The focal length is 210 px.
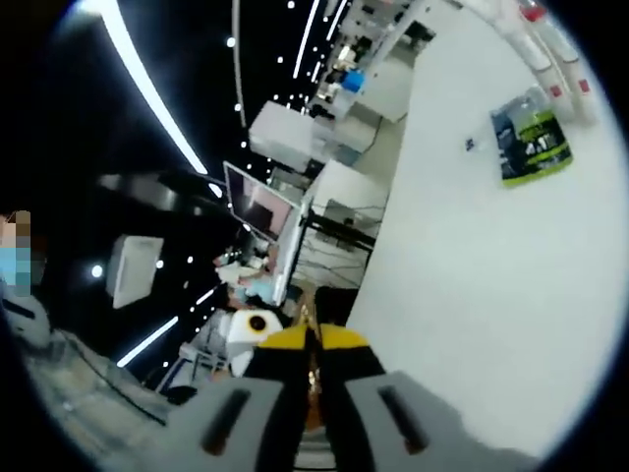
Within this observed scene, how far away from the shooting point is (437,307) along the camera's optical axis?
0.737ft

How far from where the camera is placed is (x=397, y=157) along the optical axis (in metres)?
2.192

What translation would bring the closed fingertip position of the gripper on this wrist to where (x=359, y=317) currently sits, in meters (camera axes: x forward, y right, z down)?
(0.277, 0.083, 0.120)

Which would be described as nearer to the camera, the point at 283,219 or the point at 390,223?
the point at 390,223

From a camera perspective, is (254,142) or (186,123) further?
(254,142)

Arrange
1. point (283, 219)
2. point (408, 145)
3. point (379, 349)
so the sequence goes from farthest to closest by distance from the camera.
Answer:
point (283, 219)
point (408, 145)
point (379, 349)

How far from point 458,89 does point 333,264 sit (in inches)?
64.88

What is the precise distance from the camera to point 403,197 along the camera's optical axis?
42.9 cm

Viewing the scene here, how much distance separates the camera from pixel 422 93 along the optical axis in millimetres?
474

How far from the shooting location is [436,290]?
0.240m

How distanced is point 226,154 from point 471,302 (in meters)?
4.827

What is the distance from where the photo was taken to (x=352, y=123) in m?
3.173

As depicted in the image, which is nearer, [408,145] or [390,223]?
[390,223]

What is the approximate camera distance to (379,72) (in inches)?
69.41

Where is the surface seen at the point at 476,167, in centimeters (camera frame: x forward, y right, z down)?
(22.8, 24.5, -10.1)

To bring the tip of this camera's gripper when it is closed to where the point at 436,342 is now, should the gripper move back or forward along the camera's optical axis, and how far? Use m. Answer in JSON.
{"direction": "forward", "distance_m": 0.069}

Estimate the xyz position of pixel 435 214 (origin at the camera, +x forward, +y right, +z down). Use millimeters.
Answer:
(300, 202, -33)

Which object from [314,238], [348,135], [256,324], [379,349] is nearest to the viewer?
[256,324]

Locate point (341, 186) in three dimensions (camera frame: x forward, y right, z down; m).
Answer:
(1.903, 0.256, -0.457)

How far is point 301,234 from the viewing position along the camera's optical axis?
1.608 ft

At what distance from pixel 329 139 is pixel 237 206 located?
3.550 metres

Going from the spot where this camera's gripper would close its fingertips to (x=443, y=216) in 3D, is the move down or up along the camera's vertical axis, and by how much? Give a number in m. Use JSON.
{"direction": "up", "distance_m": 0.083}

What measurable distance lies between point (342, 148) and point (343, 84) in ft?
5.300

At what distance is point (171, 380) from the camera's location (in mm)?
3239

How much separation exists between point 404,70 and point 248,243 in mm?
4873

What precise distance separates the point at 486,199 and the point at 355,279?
1.692 m

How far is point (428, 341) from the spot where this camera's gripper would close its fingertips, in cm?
18.1
